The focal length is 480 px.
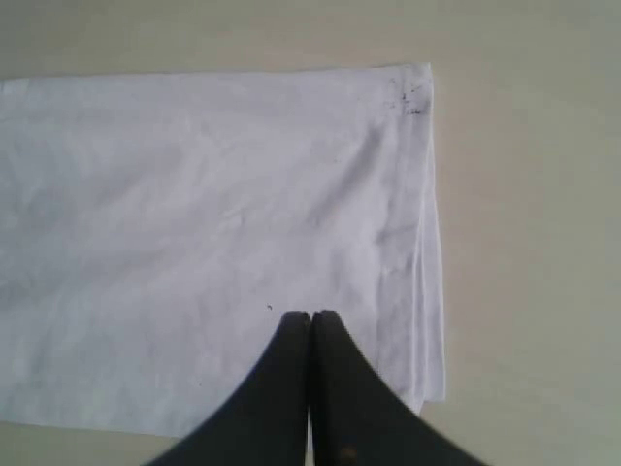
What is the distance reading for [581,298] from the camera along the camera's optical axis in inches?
11.38

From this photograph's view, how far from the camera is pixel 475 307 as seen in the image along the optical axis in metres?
0.29

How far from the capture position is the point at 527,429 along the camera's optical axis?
10.74 inches

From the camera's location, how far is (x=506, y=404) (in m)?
0.28

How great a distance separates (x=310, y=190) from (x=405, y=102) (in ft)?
0.30

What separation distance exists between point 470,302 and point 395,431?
242 mm

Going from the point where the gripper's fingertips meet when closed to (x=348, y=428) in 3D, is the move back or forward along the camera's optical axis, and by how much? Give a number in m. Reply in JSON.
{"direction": "back", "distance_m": 0.051}

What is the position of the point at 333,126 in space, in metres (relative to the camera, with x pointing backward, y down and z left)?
(-0.333, -0.062, -0.017)

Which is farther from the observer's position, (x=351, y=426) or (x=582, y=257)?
(x=582, y=257)

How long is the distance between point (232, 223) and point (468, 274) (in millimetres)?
155

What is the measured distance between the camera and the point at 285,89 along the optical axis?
1.133 ft

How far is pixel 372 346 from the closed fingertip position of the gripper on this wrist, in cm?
18.3

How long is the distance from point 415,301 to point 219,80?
0.21 meters

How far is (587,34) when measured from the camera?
33.7 centimetres

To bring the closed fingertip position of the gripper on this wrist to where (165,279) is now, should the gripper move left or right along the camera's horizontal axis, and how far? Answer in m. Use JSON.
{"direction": "left", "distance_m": 0.094}

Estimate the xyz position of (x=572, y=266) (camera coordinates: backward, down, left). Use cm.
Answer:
(-29.5, 3.1, -16.1)

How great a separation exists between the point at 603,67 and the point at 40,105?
0.40m

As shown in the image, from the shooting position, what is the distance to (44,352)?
30.9cm

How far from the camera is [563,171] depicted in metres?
0.31

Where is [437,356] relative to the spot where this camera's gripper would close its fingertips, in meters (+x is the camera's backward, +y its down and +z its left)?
(-0.166, 0.052, -0.077)

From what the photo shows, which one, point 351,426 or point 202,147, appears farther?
point 202,147

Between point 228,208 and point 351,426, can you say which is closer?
point 351,426

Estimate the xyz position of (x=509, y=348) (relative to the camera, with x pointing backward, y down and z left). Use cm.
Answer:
(-28.5, 7.8, -11.8)

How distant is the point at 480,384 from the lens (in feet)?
0.92
